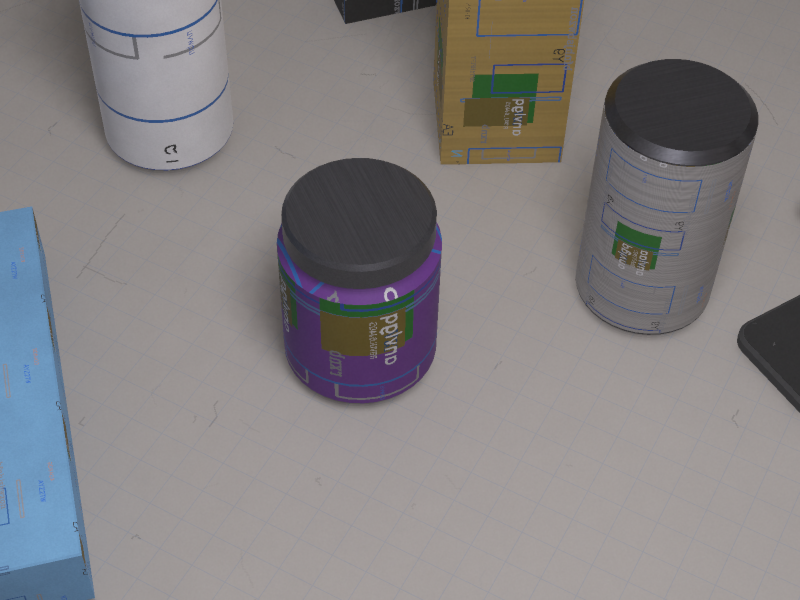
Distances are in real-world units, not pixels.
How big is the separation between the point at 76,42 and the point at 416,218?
12.15 inches

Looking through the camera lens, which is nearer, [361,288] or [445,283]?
[361,288]

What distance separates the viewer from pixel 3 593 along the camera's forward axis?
576mm

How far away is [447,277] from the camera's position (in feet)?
2.339

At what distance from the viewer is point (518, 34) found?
696 mm

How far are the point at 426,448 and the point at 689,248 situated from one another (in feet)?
0.484

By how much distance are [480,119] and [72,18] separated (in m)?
0.260

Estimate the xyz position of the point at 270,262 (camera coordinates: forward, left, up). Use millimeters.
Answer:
(717, 64, 19)

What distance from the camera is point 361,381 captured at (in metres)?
0.643

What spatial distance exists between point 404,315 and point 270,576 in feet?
0.406

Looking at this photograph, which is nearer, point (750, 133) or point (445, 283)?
point (750, 133)

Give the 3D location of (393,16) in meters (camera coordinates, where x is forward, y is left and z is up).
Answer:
(0.840, 0.004, 0.165)

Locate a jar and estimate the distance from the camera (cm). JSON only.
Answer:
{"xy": [359, 279], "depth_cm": 59.4}

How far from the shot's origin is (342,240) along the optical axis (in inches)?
23.54

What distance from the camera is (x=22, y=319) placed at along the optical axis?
0.645m

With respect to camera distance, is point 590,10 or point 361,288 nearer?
point 361,288

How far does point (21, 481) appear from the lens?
0.590 metres

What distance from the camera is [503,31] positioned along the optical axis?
69.4 cm
